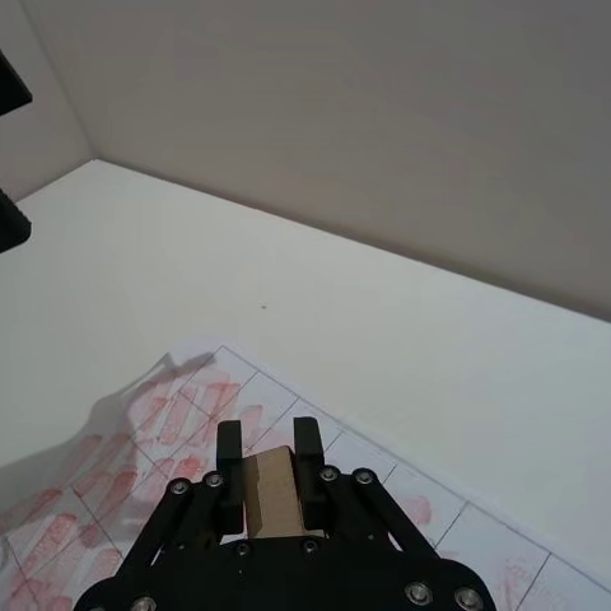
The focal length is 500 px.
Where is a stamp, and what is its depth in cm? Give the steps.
Position in the image: (274, 490)
Endpoints: (246, 500), (297, 490)
Size in the image = √((297 - 246)² + (500 - 490)²) = 52 px
Actual size ≈ 1.5 cm
Distance from the camera = focal length · actual size / size in the image = 500 · 1.5 / 52 = 14.4 cm
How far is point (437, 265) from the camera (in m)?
0.317
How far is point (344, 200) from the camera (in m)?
0.347
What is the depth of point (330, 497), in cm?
13.9
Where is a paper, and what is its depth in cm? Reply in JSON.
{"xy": [191, 407], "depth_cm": 28.3}
